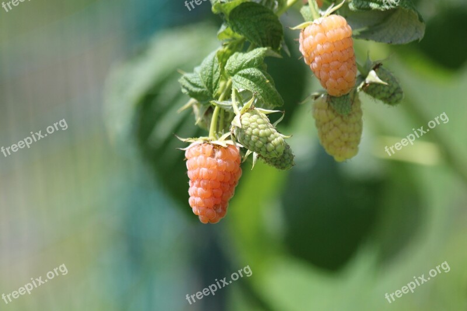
checking depth order, pixel (443, 32) or the raspberry @ (330, 53) nearer the camera?
Answer: the raspberry @ (330, 53)
For this image, determine the depth of the unripe green raspberry @ (338, 129). In millimetres, please.
Answer: approximately 292 millimetres
Could you tell me how far apart the raspberry @ (330, 53) and the raspberry stem @ (218, 110) really are? In millimetres, please.
Answer: approximately 41 millimetres
What depth would a depth sensor at the camera report for pixel (225, 157)? In millimetres, please.
Answer: approximately 279 millimetres
What's the depth to the raspberry stem @ (218, 110)? In millimetres, please.
Answer: approximately 288 millimetres
Work out how far pixel (251, 0) is from the camera's viewpoint. In millimetres, please.
Answer: approximately 289 millimetres
what is distance of pixel (268, 3) to the camera
In millimetres, please.
Answer: approximately 297 millimetres
